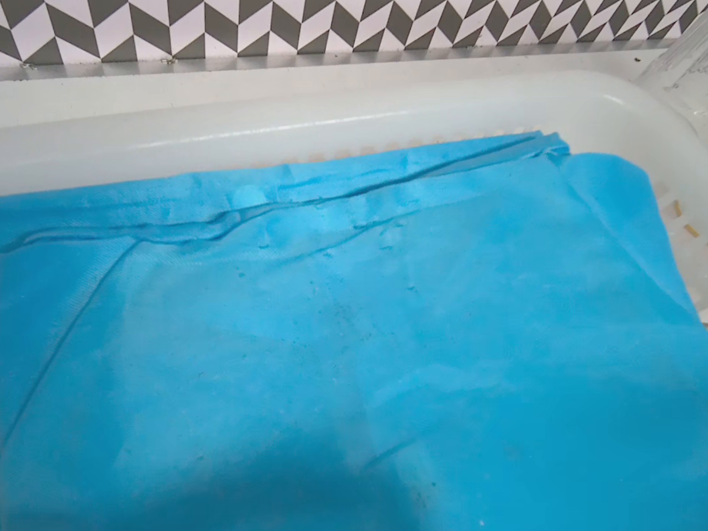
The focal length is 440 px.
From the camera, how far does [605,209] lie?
192 millimetres

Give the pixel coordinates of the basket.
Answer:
(235, 112)

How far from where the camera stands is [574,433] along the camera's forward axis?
5.80 inches

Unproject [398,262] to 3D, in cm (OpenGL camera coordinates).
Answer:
(1.4, 0.0, -16.5)

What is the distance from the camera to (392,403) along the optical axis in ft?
0.455

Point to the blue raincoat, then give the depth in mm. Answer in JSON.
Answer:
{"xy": [336, 371], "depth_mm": 140}

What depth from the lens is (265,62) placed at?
35.5 centimetres

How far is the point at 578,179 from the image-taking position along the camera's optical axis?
19.7cm

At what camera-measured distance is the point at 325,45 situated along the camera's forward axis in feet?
1.241

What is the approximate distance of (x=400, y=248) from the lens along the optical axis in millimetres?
168

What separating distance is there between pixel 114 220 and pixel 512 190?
151 mm

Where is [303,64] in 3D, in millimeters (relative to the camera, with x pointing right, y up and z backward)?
(-44, 151, -369)

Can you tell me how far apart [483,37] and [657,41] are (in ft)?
0.741

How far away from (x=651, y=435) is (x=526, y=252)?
66mm

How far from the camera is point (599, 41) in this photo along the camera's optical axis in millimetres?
517

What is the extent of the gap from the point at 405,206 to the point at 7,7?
0.283 meters

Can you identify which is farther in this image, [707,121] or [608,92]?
[707,121]

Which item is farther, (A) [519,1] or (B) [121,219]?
(A) [519,1]

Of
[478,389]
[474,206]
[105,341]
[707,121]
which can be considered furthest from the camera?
[707,121]
